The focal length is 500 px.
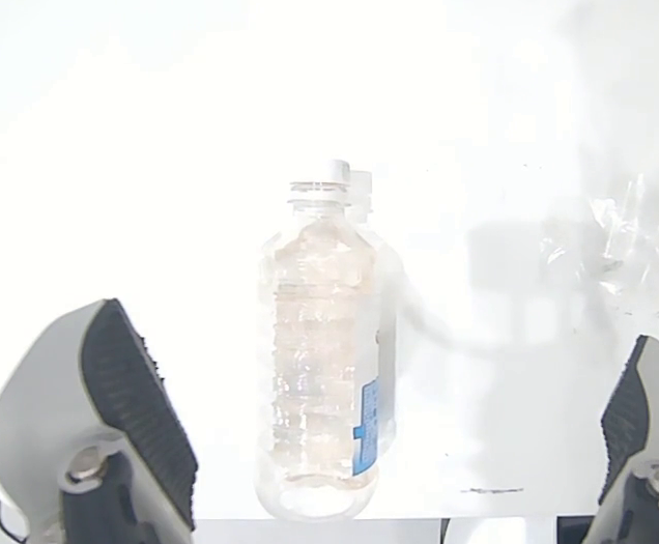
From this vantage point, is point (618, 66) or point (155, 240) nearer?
point (618, 66)

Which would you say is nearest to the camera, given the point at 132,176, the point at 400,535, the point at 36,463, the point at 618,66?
the point at 36,463

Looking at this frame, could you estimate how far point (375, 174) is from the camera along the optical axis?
0.281 m

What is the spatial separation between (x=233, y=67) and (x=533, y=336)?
8.91 inches

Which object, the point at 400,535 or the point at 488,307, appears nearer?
the point at 488,307

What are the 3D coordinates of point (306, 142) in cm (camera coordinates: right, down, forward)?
(-1.3, -7.2, 28.7)

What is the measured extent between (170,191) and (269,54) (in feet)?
0.316

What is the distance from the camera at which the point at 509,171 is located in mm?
265

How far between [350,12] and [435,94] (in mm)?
63

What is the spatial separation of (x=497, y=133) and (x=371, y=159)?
0.229 feet

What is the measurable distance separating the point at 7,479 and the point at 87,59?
0.284 meters

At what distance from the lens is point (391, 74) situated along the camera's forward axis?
0.899ft

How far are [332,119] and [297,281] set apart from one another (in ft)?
0.365

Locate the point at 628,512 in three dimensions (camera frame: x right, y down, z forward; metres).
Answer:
(0.050, 0.040, 0.073)

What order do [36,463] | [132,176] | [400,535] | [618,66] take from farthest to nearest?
[400,535] → [132,176] → [618,66] → [36,463]

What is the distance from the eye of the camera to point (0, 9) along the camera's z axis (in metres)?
0.318

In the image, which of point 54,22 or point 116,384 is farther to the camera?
point 54,22

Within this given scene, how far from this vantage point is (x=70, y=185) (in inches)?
12.56

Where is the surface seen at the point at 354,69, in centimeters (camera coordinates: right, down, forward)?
(1.4, -10.9, 27.8)

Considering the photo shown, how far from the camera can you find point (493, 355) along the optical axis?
275mm

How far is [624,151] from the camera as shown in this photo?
0.251 meters

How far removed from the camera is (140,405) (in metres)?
0.109

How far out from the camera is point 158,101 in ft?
0.992
